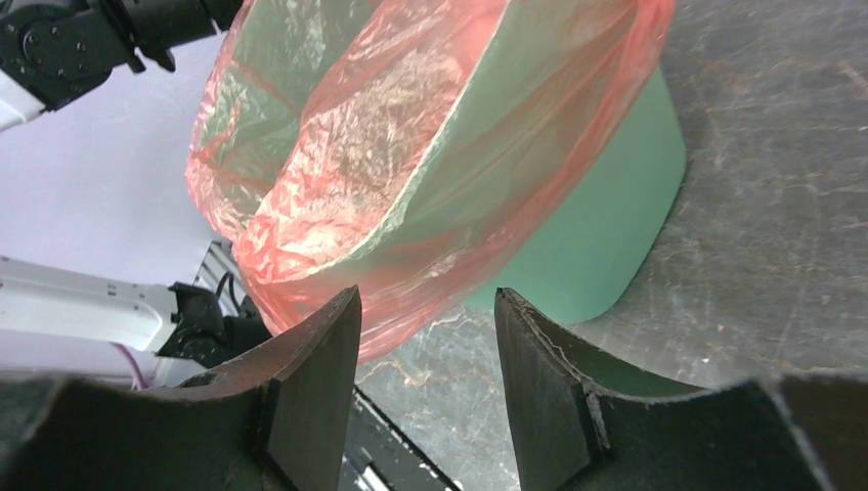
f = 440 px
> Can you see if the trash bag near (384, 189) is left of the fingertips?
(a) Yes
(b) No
a
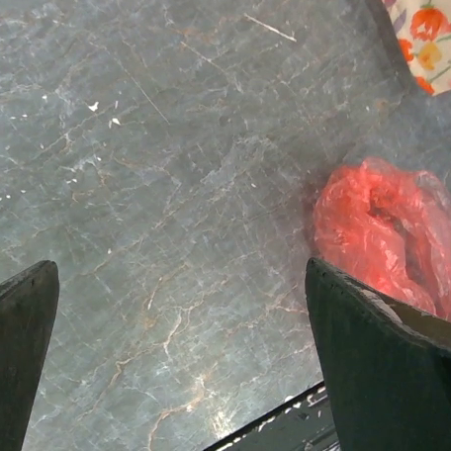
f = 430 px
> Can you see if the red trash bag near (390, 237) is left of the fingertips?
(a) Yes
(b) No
b
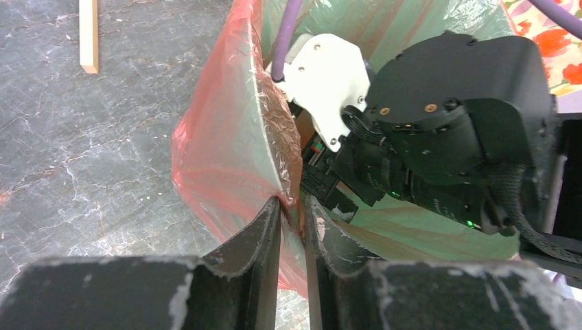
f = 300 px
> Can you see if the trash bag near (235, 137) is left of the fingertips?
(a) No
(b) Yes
b
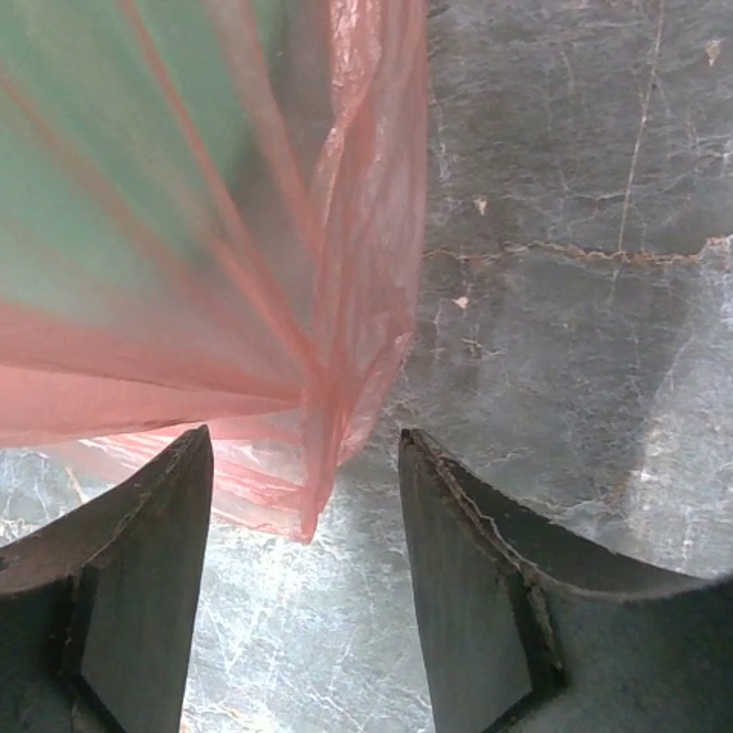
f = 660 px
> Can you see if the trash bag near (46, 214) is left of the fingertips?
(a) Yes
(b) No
a
